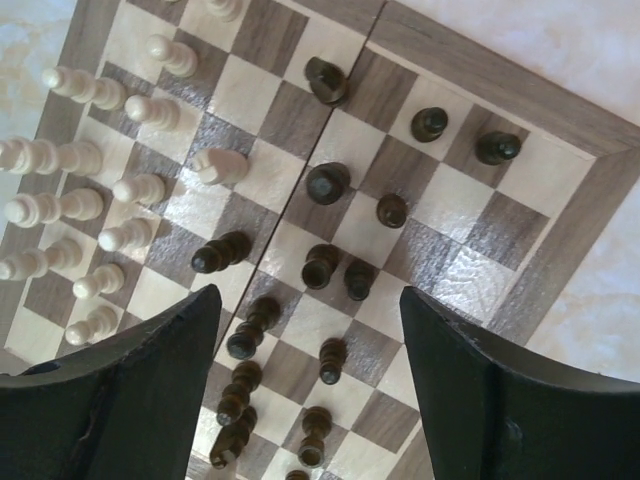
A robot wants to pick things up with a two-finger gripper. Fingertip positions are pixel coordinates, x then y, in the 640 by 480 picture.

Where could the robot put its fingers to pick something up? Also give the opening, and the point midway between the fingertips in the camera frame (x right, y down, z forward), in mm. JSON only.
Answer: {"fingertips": [[294, 107], [365, 69]], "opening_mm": 37, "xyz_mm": [4, -72, 181]}

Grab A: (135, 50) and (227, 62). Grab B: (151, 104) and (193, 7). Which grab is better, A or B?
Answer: A

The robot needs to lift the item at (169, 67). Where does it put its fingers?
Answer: [[148, 62], [214, 58]]

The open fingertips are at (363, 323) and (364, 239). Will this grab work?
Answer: No

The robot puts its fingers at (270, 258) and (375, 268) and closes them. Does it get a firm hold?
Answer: No

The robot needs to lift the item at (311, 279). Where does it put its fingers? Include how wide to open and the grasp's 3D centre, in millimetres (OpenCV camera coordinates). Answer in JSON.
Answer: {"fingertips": [[290, 247], [353, 278]], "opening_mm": 36, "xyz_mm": [1, 10, 198]}

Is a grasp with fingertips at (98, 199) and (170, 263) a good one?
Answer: Yes

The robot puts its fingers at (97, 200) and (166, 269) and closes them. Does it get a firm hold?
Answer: Yes

